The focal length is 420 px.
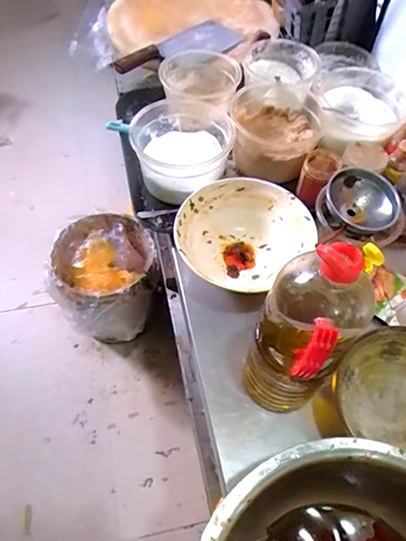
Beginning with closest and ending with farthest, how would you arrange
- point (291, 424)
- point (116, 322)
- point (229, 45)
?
1. point (291, 424)
2. point (229, 45)
3. point (116, 322)

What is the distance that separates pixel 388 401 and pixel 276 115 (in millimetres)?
572

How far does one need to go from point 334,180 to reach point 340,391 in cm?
33.8

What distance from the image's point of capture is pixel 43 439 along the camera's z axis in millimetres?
1350

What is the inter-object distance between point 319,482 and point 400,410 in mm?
186

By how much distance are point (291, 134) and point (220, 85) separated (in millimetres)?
210

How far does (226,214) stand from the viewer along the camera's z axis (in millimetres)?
729

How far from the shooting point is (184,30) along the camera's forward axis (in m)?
1.087

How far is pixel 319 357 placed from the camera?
41.2cm

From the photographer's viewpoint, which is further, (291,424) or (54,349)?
(54,349)

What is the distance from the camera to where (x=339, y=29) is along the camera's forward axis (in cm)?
94.5

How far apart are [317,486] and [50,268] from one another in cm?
98.5

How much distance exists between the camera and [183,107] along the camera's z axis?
80.5cm

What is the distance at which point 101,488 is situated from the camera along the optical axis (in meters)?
1.281

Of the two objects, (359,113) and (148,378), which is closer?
(359,113)

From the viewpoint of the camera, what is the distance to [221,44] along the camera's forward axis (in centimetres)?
105.1

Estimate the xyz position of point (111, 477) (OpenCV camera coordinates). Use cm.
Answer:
(-28.0, 63.3, 129.7)

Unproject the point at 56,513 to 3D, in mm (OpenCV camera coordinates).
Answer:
(-432, 715, 1249)

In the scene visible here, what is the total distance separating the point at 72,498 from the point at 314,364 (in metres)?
1.152

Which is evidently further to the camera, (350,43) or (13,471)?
(13,471)

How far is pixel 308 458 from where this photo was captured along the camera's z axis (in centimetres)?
45.9

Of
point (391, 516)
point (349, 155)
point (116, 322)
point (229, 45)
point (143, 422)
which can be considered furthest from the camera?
point (143, 422)

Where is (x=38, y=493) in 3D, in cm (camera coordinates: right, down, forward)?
(-49.3, 67.1, 127.5)
